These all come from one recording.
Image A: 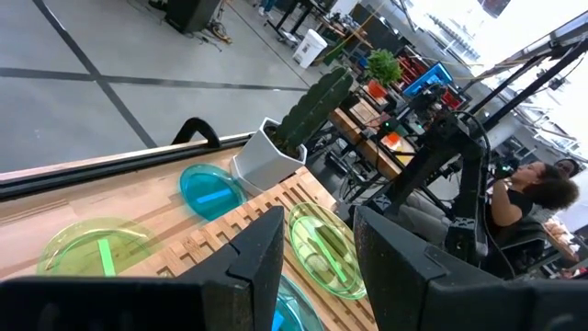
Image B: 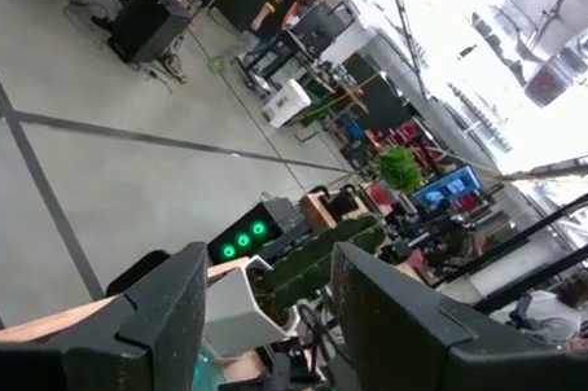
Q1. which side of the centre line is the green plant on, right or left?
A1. right

